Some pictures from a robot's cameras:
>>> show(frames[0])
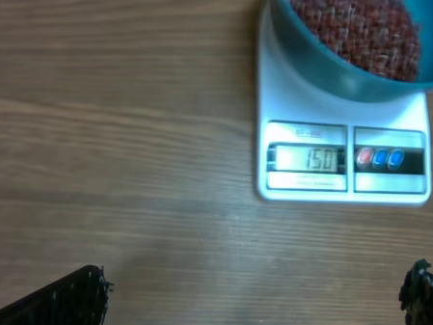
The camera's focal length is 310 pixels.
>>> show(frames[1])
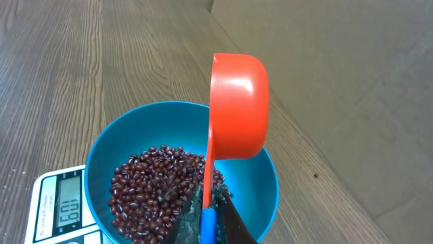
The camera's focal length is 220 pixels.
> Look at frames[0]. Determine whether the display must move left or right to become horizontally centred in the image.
left
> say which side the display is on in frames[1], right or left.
left
